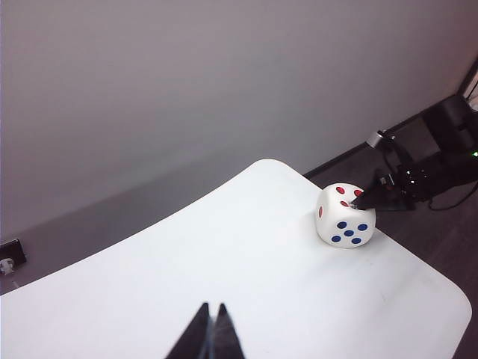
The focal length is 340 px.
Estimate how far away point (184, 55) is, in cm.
81.8
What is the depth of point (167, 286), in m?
0.481
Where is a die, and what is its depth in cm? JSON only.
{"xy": [344, 226], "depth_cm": 55.1}
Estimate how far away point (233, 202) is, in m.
0.634
